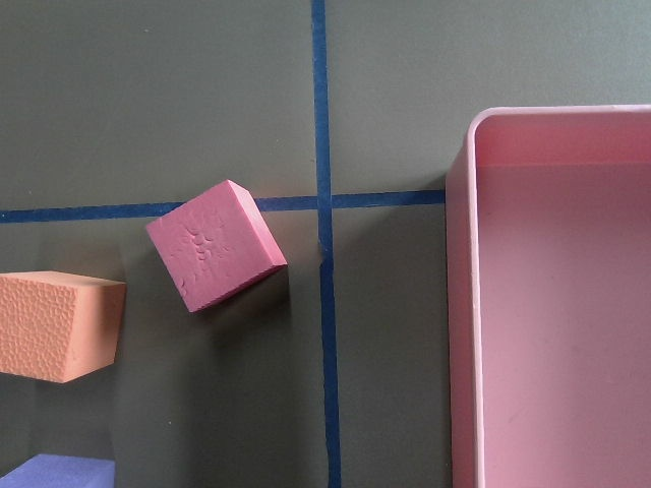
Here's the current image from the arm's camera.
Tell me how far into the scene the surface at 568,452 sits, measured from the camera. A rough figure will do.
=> ~32 cm.
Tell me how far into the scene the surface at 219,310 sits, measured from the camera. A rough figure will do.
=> ~34 cm.
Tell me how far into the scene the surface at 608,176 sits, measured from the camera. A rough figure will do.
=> ~33 cm.
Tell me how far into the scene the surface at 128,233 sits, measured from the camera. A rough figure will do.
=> ~35 cm.
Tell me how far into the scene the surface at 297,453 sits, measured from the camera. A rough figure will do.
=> ~34 cm.
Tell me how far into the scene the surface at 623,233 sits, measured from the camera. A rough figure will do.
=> ~33 cm.
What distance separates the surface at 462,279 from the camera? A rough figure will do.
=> ~27 cm.
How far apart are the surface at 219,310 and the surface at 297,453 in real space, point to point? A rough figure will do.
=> ~12 cm.
